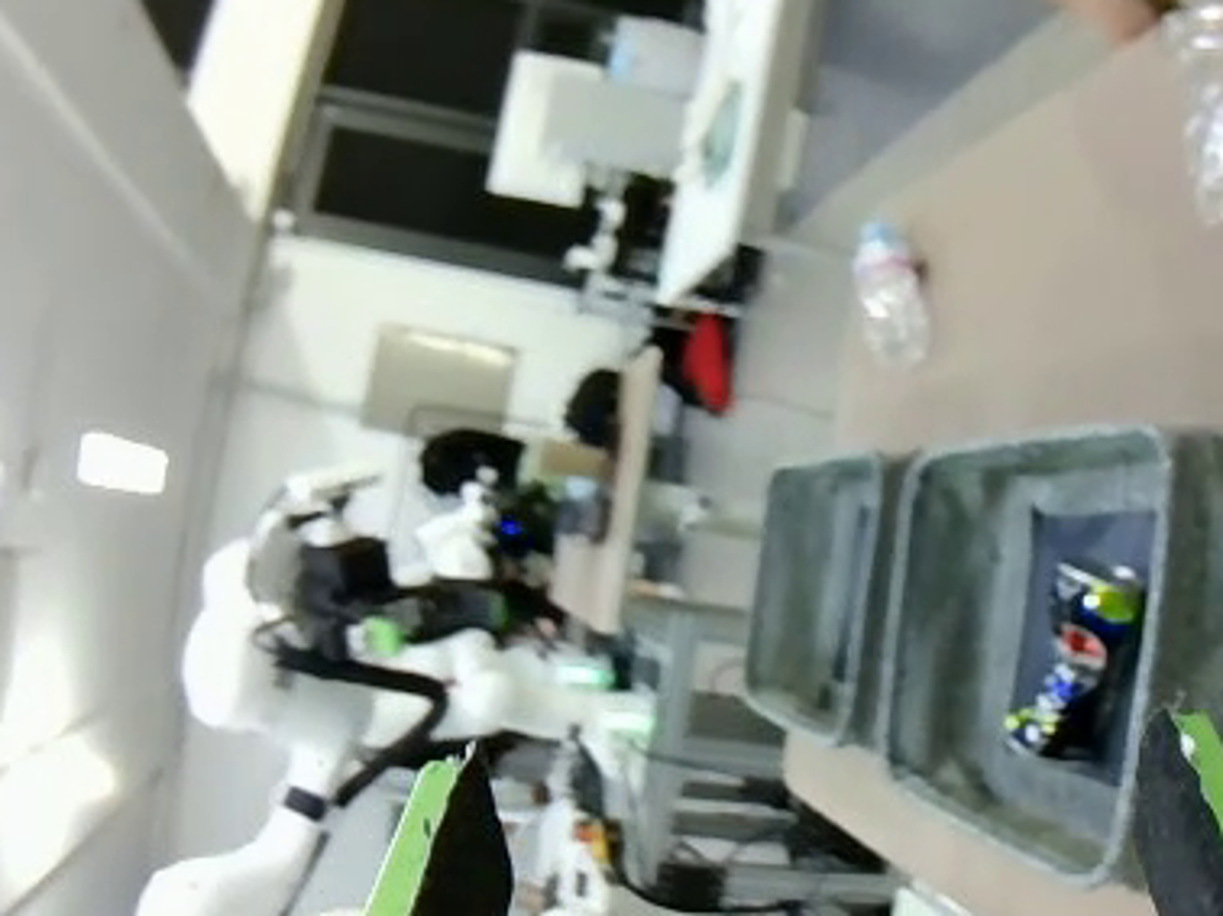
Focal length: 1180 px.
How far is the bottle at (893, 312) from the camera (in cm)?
109.9
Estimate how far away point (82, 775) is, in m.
3.61
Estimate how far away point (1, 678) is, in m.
2.94
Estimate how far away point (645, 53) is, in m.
4.39
